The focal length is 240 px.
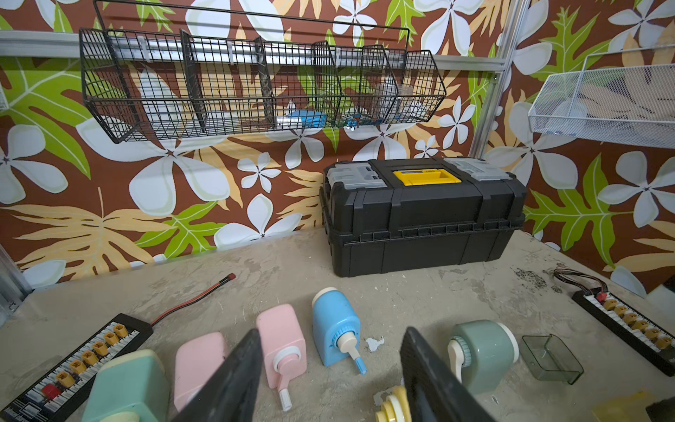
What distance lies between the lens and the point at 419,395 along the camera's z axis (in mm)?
74

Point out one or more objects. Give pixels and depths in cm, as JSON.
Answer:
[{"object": "yellow sharpener", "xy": [392, 407], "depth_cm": 24.4}]

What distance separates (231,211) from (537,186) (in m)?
0.84

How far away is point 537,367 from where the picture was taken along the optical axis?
0.34m

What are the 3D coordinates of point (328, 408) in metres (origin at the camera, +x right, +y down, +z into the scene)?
(-0.009, 0.245, 0.307)

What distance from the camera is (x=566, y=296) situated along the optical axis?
1.533 ft

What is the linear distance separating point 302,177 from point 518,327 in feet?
1.73

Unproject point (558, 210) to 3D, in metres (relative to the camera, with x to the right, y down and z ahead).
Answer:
(0.604, 0.008, 0.637)

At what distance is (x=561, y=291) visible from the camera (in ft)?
1.57

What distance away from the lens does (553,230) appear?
0.66 meters

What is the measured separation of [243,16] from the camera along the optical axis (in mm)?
431

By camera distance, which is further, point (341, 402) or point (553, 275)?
point (553, 275)

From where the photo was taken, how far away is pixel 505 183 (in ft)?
1.56

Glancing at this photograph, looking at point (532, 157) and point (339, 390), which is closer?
point (339, 390)

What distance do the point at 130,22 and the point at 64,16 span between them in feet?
0.27

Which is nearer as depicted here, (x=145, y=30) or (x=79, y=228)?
(x=145, y=30)

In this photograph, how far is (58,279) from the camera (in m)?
0.50

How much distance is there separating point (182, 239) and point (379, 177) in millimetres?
479
